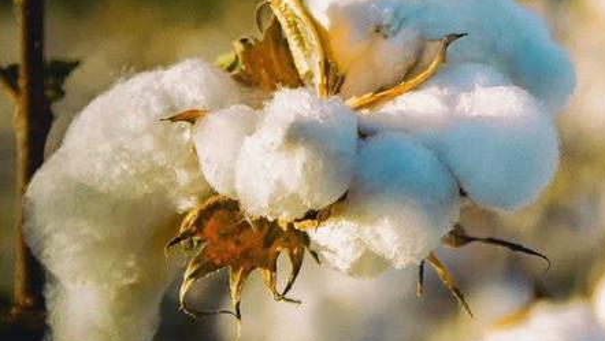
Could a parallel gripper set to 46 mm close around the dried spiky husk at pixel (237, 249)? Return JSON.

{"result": true}

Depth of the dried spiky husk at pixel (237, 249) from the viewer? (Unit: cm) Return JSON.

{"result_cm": 29.6}

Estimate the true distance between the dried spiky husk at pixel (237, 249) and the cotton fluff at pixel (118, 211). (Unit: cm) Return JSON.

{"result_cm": 2.6}

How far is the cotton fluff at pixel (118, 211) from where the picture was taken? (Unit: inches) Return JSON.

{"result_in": 12.2}

